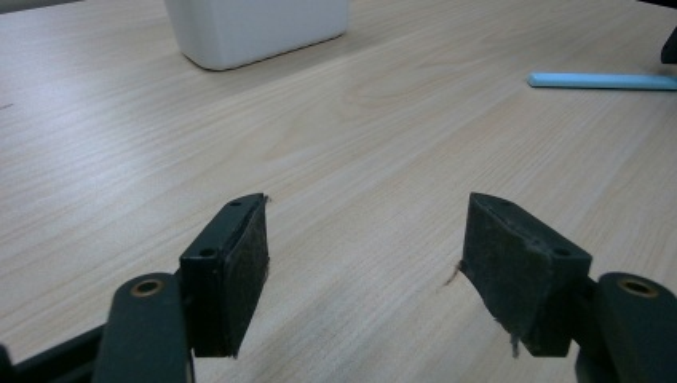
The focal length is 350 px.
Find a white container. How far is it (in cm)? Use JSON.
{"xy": [256, 27], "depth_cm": 24.6}
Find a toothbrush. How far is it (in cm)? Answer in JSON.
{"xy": [599, 78], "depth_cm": 25.2}
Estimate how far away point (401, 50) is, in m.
0.291
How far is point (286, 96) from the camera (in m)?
0.233
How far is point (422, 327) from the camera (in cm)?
12.3
